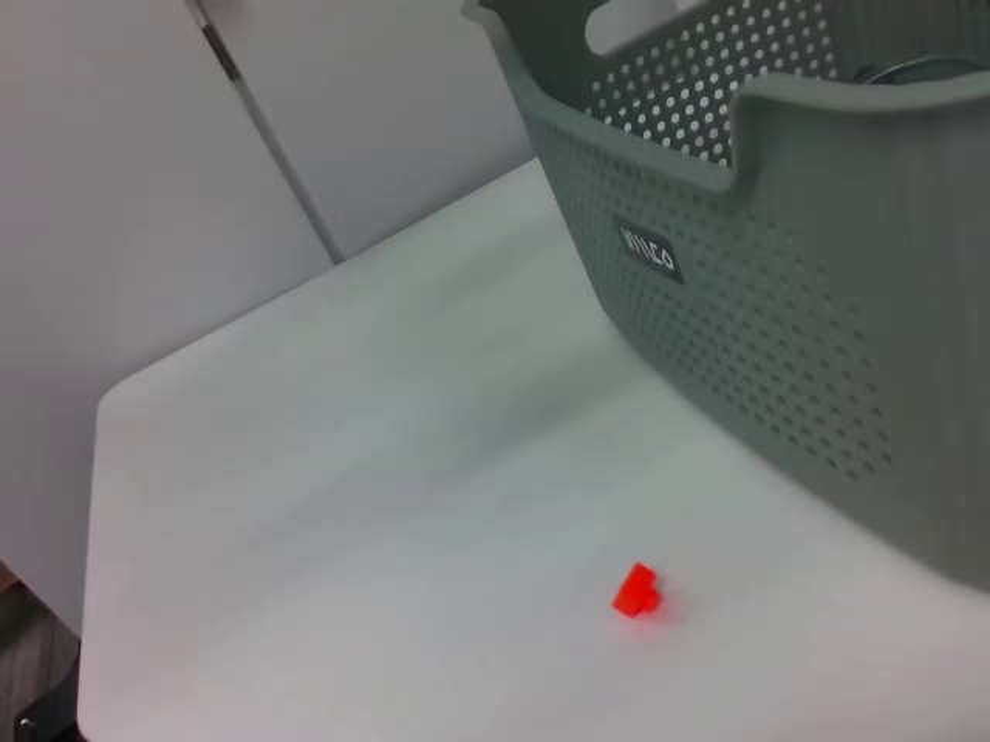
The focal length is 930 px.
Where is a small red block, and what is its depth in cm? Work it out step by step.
Location: (638, 595)
Edge pixels: (628, 616), (653, 572)
Size in pixels = sqrt((653 - 628)**2 + (616 - 572)**2) = 51 px
Actual size ~ 2.0 cm
Distance = focal length * actual size / size in pixels = 930 * 2.0 / 51 = 36.5 cm
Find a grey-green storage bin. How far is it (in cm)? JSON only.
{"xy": [781, 231], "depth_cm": 28.6}
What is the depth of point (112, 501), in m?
0.628
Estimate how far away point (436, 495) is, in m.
0.492
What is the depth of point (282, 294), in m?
0.794
